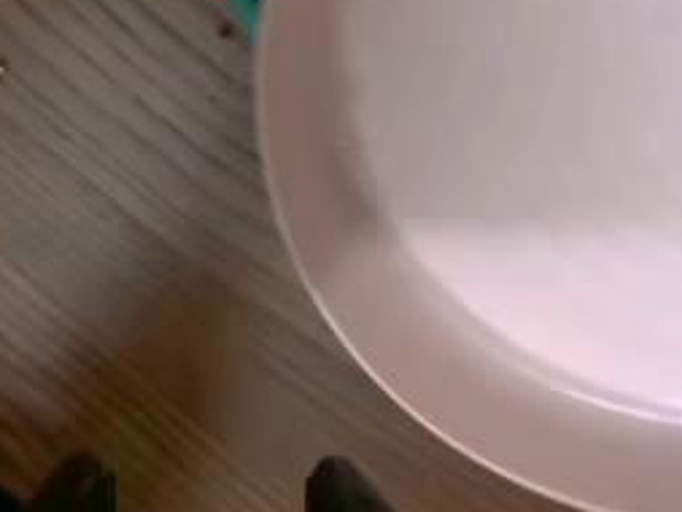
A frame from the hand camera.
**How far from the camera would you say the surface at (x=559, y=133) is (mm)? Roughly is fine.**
The camera is 171 millimetres from the surface at (x=559, y=133).

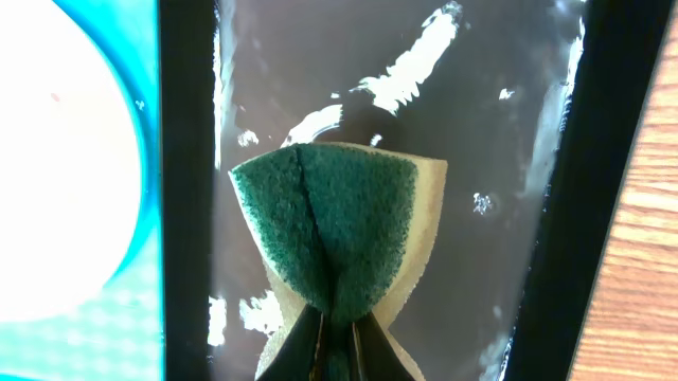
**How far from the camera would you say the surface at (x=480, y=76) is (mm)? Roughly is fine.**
The camera is 165 millimetres from the surface at (x=480, y=76).

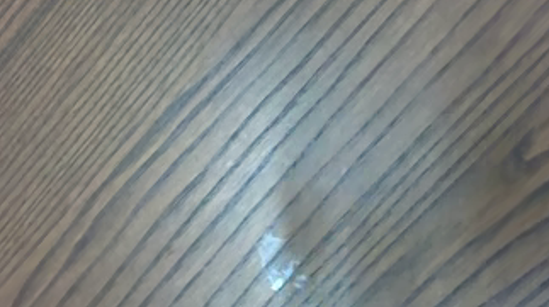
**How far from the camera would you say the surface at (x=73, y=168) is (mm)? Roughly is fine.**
The camera is 257 millimetres from the surface at (x=73, y=168).

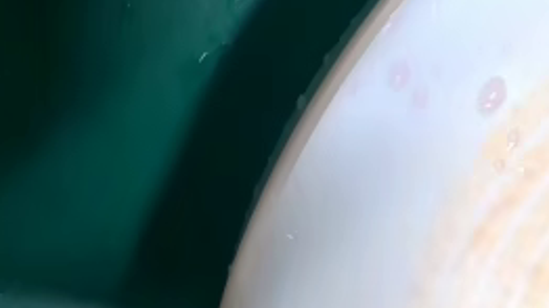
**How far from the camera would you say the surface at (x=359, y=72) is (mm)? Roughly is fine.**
The camera is 93 millimetres from the surface at (x=359, y=72).

